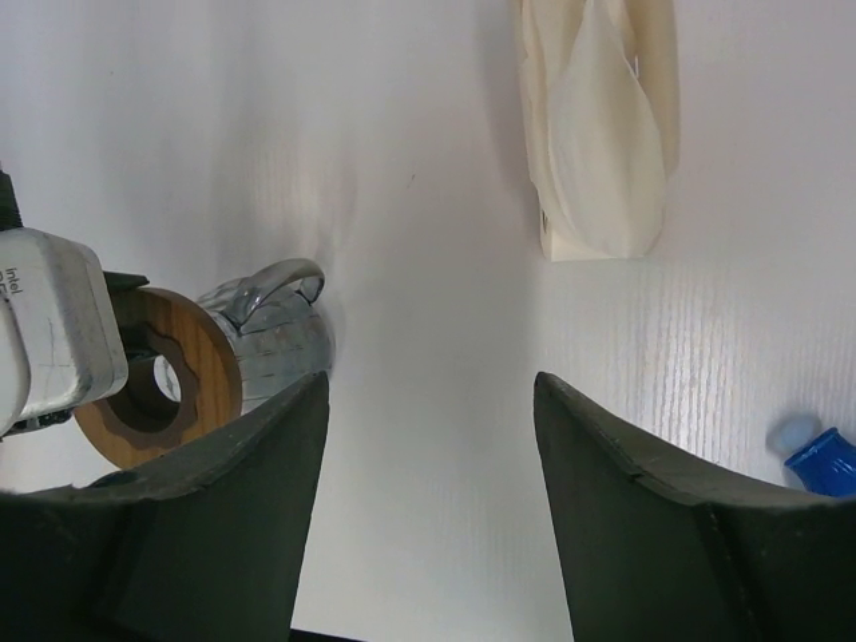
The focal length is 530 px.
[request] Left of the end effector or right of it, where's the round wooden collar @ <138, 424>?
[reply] Left.
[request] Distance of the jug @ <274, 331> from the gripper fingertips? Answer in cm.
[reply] About 17.3 centimeters.
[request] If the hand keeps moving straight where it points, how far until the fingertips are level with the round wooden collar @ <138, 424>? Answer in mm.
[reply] About 49 millimeters.
